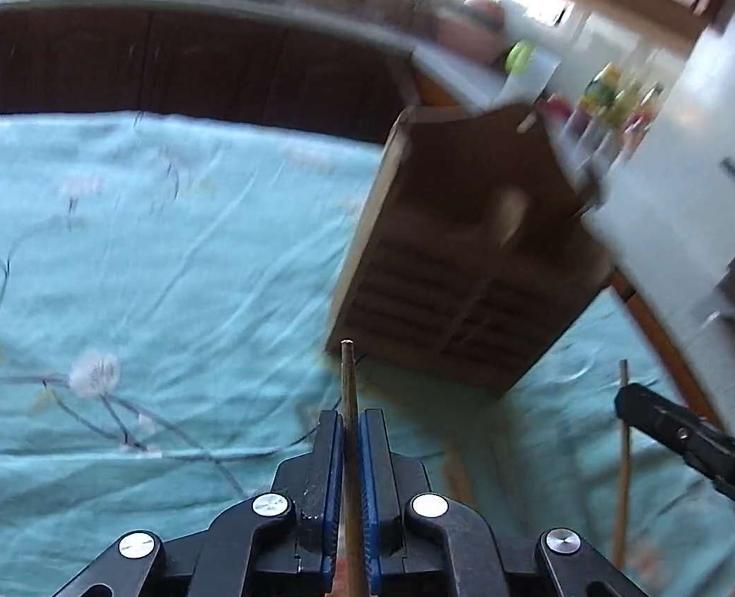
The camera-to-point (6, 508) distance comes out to 13.1 cm.
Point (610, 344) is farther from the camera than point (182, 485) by 23.3 cm.
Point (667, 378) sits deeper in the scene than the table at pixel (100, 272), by 17.3 cm.
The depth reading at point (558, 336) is 26.1 cm.
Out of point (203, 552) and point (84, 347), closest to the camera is point (203, 552).
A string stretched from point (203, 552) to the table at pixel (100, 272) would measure 24.4 cm.
